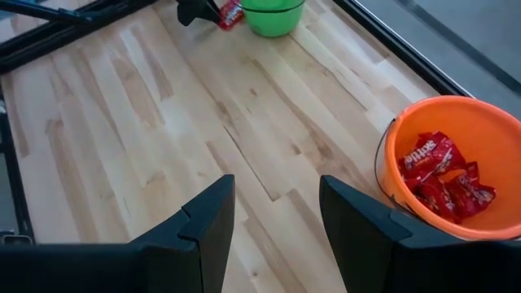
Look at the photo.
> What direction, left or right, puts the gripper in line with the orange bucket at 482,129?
right
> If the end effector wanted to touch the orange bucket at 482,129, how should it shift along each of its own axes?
26.9 cm right, 4.1 cm down, 22.0 cm forward
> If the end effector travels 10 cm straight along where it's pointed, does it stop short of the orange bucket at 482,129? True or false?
true
